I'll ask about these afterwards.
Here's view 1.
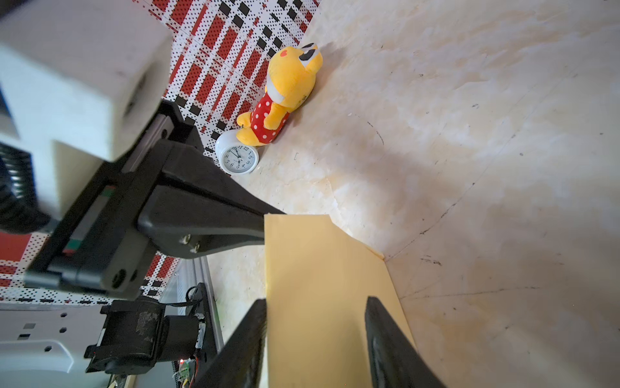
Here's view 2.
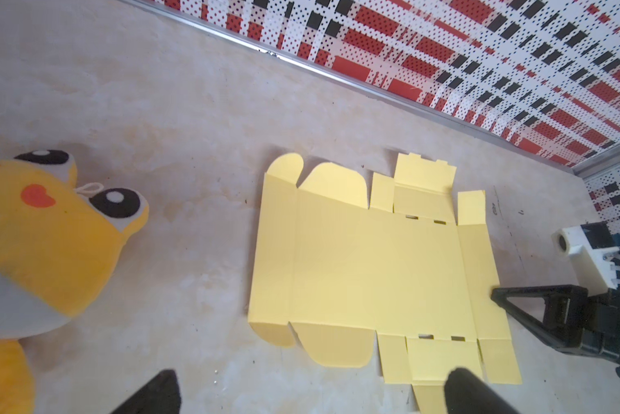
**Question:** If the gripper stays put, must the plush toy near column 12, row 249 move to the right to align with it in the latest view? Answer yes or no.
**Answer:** yes

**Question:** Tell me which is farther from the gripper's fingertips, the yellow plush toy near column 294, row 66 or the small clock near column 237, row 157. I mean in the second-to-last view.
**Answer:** the small clock

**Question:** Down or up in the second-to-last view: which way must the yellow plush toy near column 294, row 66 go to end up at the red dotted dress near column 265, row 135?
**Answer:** down

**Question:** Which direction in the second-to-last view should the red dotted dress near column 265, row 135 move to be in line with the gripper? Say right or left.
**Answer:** right

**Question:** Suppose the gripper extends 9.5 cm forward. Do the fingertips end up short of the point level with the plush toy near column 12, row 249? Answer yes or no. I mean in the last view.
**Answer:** no

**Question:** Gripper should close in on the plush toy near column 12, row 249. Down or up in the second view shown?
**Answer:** up

